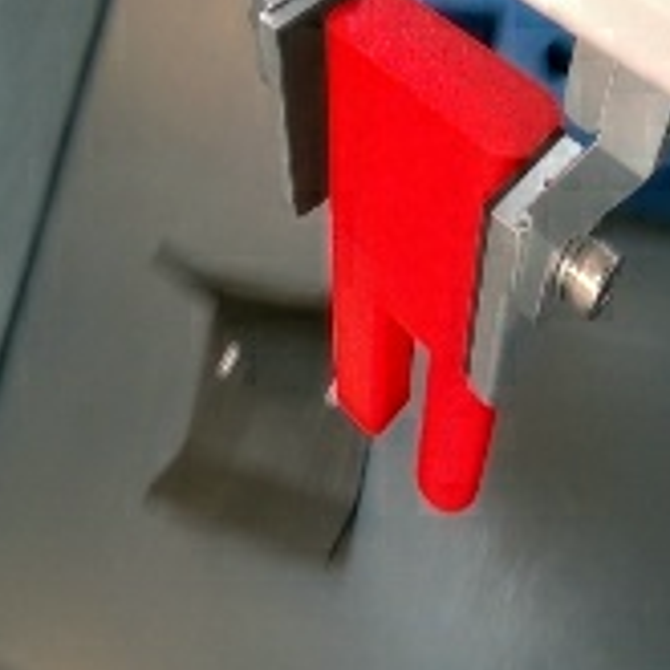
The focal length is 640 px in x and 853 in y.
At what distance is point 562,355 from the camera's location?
35.1cm

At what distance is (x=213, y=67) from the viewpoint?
47.8 cm

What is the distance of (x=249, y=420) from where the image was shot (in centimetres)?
39.9

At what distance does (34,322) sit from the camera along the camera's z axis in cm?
48.1

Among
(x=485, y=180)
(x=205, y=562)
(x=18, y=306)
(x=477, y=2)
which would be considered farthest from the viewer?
(x=18, y=306)

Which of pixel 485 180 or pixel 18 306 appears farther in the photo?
pixel 18 306

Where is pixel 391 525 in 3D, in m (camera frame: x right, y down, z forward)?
(0.033, 0.083, 0.362)

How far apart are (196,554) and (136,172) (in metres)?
0.218

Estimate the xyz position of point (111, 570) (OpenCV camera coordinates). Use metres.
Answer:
(-0.145, 0.116, 0.416)

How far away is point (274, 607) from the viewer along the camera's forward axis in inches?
14.75

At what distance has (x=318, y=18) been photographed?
0.430 feet

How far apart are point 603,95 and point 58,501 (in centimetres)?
42.8

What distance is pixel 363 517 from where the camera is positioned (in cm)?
36.9

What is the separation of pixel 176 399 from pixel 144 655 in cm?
12.3

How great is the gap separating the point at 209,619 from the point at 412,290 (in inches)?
11.68

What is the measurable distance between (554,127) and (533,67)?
0.249 meters

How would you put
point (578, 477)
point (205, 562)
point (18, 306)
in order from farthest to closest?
1. point (18, 306)
2. point (205, 562)
3. point (578, 477)

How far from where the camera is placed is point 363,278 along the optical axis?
0.511 ft

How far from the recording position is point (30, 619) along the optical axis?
428 millimetres

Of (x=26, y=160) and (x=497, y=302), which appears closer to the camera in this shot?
(x=497, y=302)

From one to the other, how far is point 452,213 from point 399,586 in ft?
0.861

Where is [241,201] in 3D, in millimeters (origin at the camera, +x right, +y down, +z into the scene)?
(-63, -69, 445)

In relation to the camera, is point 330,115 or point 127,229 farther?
point 127,229
